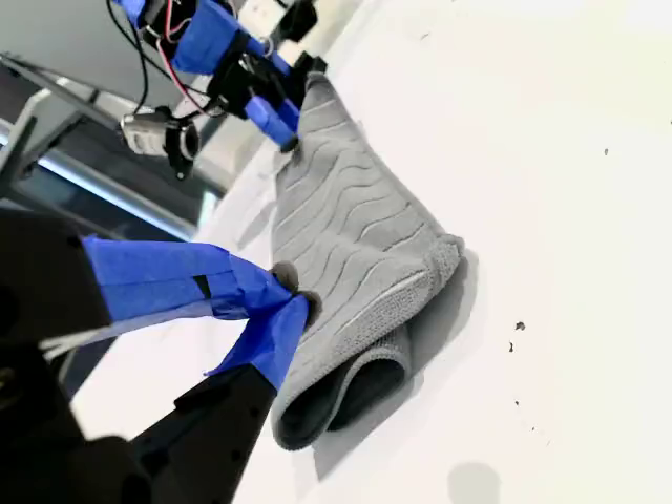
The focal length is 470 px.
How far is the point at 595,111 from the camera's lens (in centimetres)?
19.0

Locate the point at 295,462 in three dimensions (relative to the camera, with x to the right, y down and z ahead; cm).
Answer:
(-2.2, 10.6, 24.0)

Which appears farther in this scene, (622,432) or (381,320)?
(381,320)

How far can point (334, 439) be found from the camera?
0.225m

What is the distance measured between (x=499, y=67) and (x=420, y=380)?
0.172 meters

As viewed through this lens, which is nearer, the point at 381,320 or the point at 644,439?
the point at 644,439

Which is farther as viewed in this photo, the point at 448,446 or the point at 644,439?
the point at 448,446

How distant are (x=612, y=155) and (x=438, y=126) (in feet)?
0.398

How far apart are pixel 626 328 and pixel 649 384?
19 millimetres

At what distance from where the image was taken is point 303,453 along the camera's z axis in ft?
0.780

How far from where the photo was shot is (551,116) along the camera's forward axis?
0.684 feet

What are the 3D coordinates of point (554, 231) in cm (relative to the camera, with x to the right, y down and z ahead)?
(8.2, -0.8, 18.2)

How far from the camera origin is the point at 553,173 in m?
0.193

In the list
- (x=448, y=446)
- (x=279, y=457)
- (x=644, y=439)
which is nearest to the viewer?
(x=644, y=439)

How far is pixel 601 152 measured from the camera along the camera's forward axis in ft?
0.590

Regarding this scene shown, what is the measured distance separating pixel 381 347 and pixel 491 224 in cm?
7.4

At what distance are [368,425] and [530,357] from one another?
0.269ft

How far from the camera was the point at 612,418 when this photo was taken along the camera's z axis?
0.138m

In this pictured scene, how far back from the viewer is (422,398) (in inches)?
7.75

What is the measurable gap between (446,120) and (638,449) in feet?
0.653

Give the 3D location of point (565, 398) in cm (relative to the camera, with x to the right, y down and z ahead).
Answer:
(7.2, 4.7, 15.1)

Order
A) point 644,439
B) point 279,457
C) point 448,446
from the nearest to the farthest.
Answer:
point 644,439
point 448,446
point 279,457

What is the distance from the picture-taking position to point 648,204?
15.6cm
